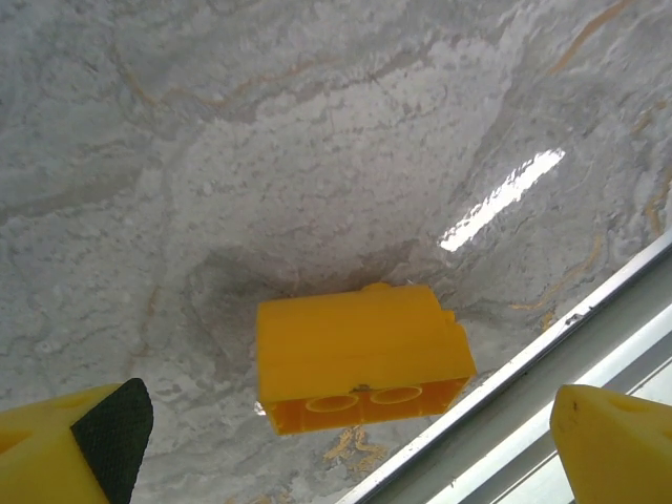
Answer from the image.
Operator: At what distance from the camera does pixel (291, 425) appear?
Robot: 10.7 centimetres.
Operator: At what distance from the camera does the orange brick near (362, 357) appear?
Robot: 9.2 centimetres.
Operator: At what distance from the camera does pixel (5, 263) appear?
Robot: 11.0 centimetres.
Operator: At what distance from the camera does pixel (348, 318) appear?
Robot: 10.0 centimetres.
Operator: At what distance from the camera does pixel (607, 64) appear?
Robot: 11.6 centimetres.
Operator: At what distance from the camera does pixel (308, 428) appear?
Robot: 10.9 centimetres.
